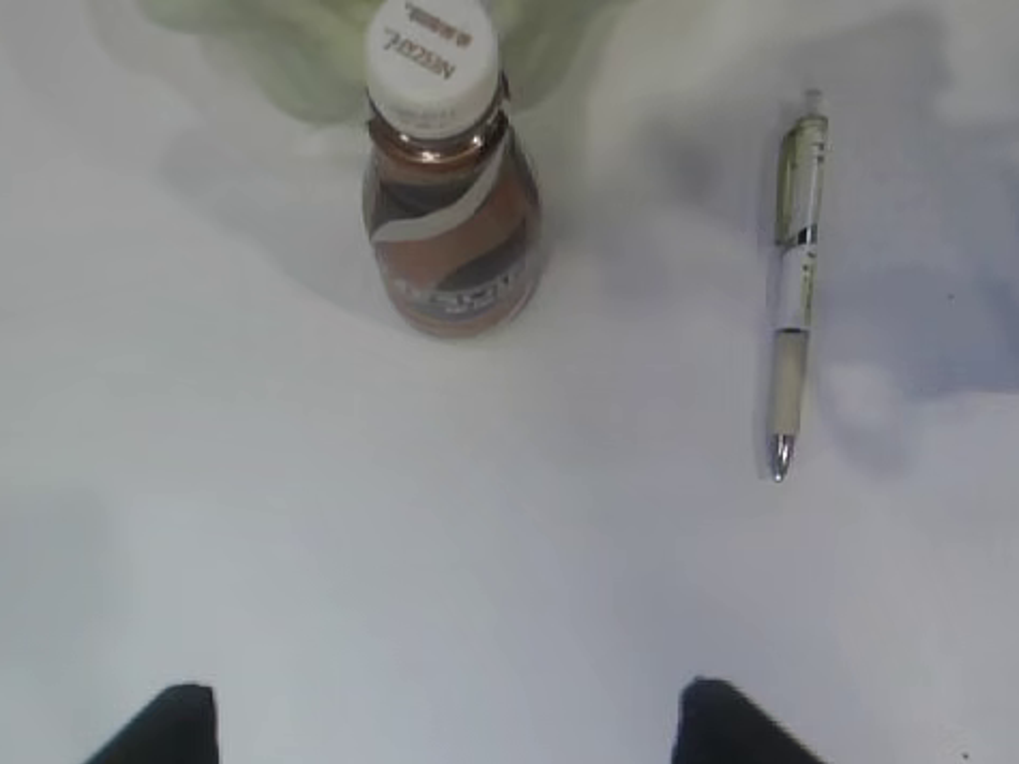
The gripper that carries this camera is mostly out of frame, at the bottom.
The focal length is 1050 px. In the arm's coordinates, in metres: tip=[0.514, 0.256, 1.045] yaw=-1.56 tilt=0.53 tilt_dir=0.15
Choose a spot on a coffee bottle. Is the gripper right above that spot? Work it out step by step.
Coffee bottle: at (453, 185)
Spot straight below the gripper: (490, 680)
Offset right in the image: about -0.009 m
Offset up in the image: about 0.134 m
Image right, in the arm's axes = (cos(yaw), sin(yaw)) = (cos(-1.56), sin(-1.56)) = (0.011, -1.000)
Image up, in the arm's axes = (-sin(yaw), cos(yaw)) = (1.000, 0.011)
Move = offset right * image right + offset up * image up = -0.009 * (0.011, -1.000) + 0.134 * (1.000, 0.011) = (0.134, 0.010) m
New position = tip + move = (0.514, 0.256) + (0.134, 0.010) = (0.648, 0.266) m
Length of the move = sqrt(0.134^2 + 0.010^2) = 0.134 m
Lined up (within 0.02 m)? 0.134 >= 0.02, so no
